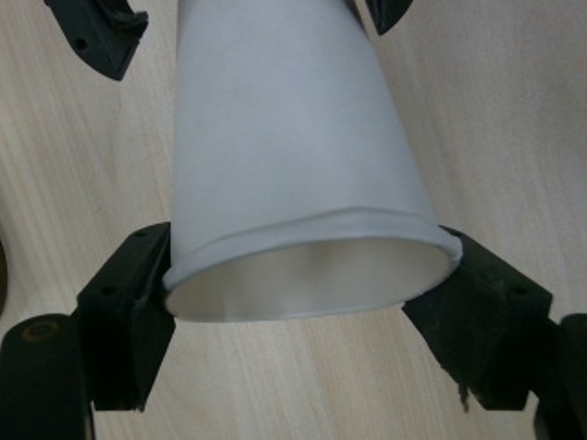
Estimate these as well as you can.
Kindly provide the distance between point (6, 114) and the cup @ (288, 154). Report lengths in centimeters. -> ~20.4 centimeters
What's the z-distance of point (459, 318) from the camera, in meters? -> ~0.078 meters
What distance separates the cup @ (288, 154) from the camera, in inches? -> ~2.3 inches
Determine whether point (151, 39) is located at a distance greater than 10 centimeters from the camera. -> Yes
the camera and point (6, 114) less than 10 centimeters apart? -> No
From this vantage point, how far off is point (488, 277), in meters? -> ~0.071 meters
